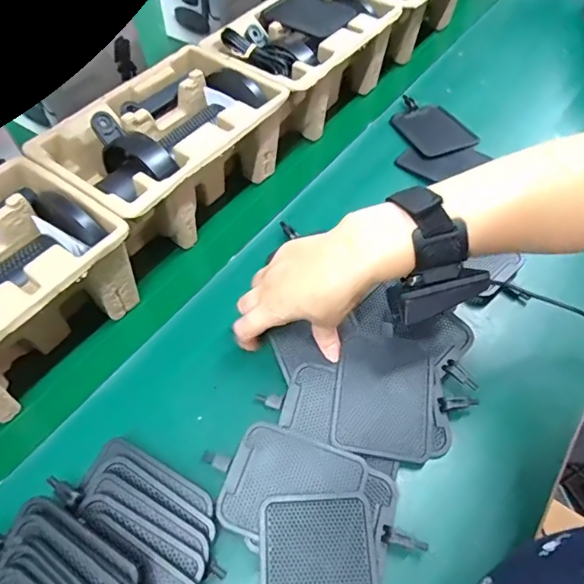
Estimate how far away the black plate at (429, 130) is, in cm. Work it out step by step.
Edges: (403, 94), (469, 148)
True size ≈ 11.2 cm
Apparent size = √((469 - 403)² + (148 - 94)²) = 85 px
Focal length ≈ 460 px
Distance from the camera = focal length · true size / apparent size = 460 · 11.2 / 85 = 60.6 cm
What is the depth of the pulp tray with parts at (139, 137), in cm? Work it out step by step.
Edges: (128, 240), (288, 95)
True size ≈ 23.3 cm
Apparent size = √((288 - 128)² + (240 - 95)²) = 216 px
Distance from the camera = focal length · true size / apparent size = 460 · 23.3 / 216 = 49.6 cm
